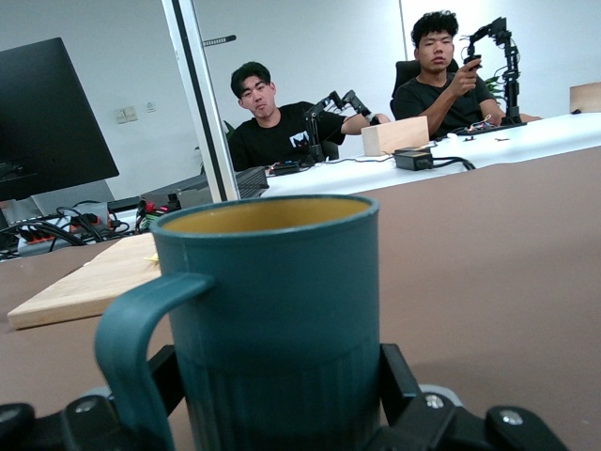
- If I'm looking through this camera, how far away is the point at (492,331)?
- Around 20.0 centimetres.
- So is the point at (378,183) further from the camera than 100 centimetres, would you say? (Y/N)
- N.
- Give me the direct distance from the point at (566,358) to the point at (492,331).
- Around 3.6 centimetres.
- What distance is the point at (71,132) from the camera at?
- Around 89.5 centimetres.
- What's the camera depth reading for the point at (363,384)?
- Around 11.7 centimetres.
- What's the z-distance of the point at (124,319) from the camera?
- Around 8.3 centimetres.
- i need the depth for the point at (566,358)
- Around 17.0 centimetres.
